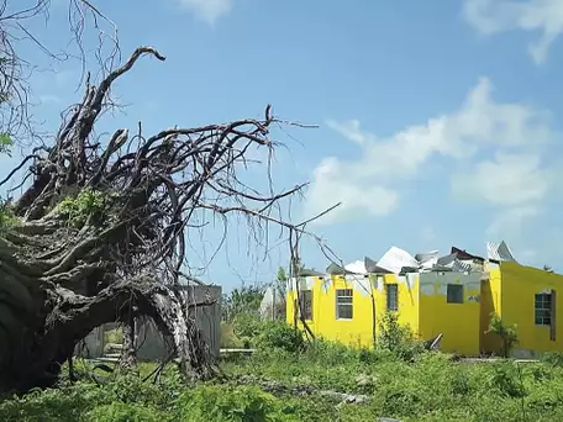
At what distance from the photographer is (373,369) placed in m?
19.4

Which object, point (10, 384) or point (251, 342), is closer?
point (10, 384)

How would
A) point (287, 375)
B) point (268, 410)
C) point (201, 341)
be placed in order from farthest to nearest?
point (287, 375)
point (201, 341)
point (268, 410)

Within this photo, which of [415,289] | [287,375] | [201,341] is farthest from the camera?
[415,289]

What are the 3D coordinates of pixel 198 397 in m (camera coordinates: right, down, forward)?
(-0.81, 1.83, 8.44)

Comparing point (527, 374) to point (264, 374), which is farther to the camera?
point (264, 374)

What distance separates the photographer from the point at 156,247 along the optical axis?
12.5 m

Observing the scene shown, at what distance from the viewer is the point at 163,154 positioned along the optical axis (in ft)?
43.5

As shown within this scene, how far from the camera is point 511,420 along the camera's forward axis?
11.0m

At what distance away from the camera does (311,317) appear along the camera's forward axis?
34200 millimetres

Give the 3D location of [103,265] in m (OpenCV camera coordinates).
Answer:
(-2.70, 0.83, 13.02)

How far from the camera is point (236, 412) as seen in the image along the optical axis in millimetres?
7931

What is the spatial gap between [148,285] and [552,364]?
1058 cm

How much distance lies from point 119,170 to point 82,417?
17.1 feet

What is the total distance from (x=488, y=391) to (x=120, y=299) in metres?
5.80

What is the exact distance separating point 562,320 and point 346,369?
15.0 metres

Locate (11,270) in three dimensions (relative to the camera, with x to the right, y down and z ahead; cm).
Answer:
(-382, 85, 1211)

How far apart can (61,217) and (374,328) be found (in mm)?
16854

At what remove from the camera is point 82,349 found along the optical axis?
15990mm

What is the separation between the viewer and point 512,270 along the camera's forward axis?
1183 inches

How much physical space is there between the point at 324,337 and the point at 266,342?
4.45 metres

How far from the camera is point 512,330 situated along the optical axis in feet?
94.8
